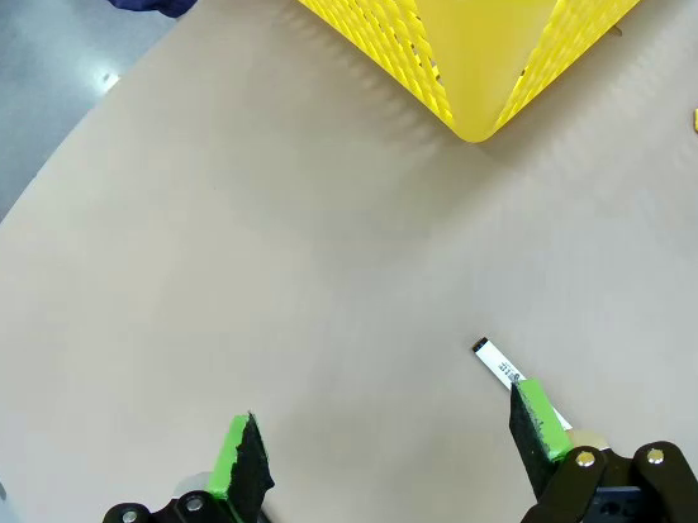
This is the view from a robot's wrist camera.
How far back from the lens is pixel (694, 332)? Tell me briefly.

Close to 0.212 m.

At what distance from the camera does pixel (80, 443) appear? Tell me briefly.

Roughly 0.278 m.

Would pixel (139, 402) be farther from the viewpoint than pixel (601, 422)? Reply YES or NO.

YES

Estimate depth: pixel (651, 137). Answer in a sentence.

Pixel (651, 137) sits about 0.231 m away.

